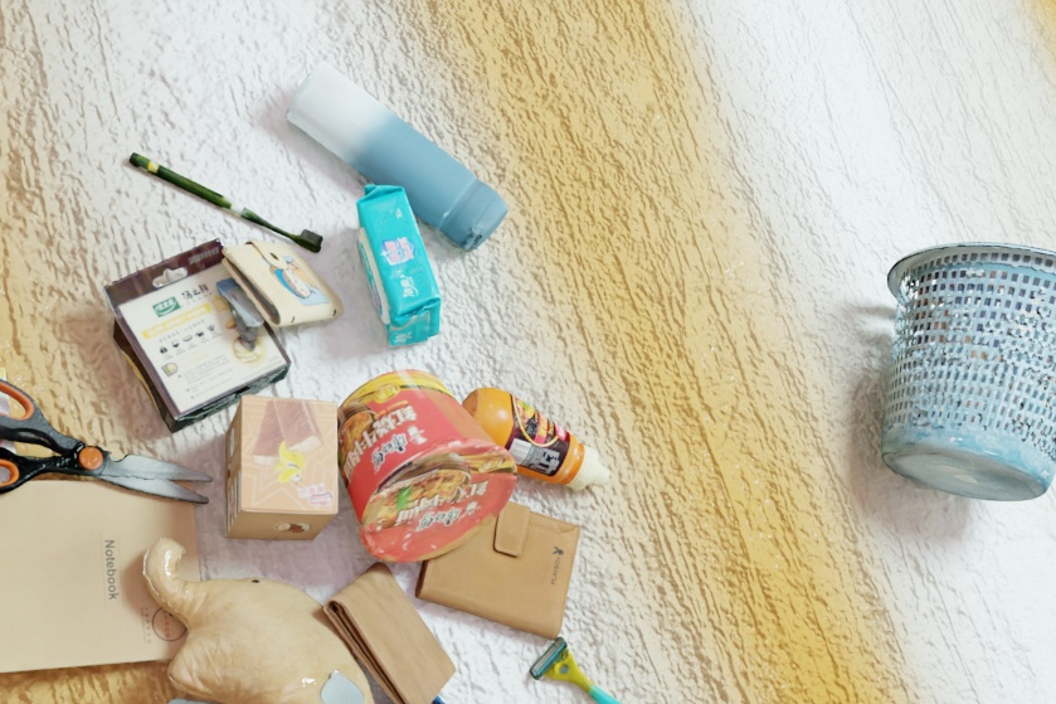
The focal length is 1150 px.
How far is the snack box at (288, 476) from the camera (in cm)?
93.5
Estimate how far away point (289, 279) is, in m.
0.977
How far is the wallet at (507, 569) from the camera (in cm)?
100.1
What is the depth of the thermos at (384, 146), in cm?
107.2
